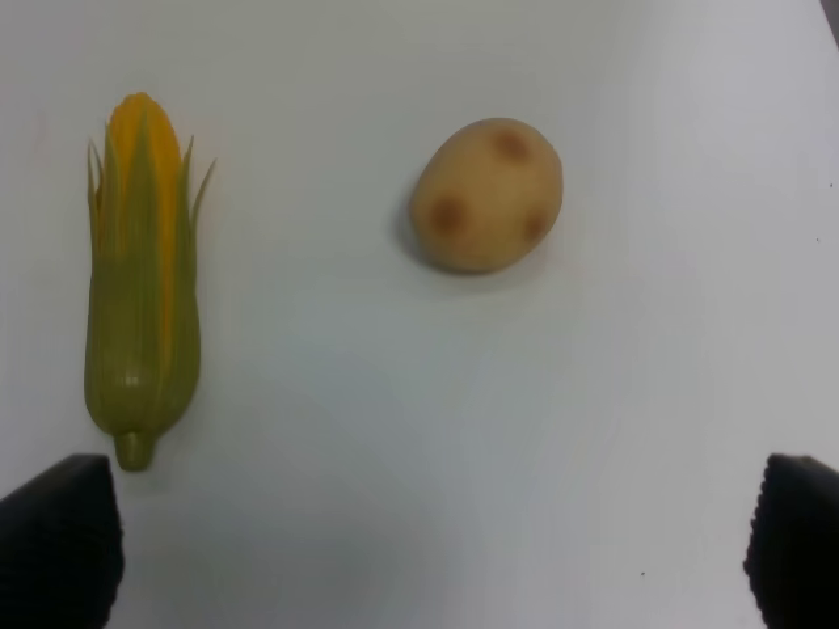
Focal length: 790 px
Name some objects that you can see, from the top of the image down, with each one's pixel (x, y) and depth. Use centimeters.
1. brown potato: [493, 190]; 34.9 cm
2. green yellow corn cob: [143, 345]; 34.6 cm

